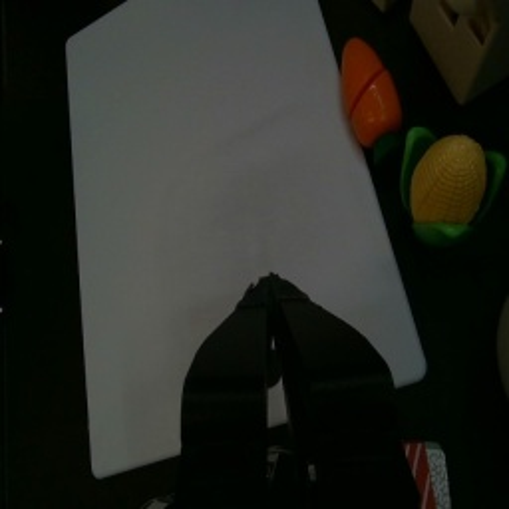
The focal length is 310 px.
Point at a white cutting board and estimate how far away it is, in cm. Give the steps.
Pixel: (215, 152)
Edges: (81, 250), (364, 164)
Span in the image = sqrt((364 - 81)^2 + (250 - 164)^2) = 296 px
True span ≈ 27.5 cm
Distance = focal length * true span / span in the image = 310 * 27.5 / 296 = 28.8 cm
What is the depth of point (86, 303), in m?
0.296
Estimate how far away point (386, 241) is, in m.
0.238
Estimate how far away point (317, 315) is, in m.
0.103
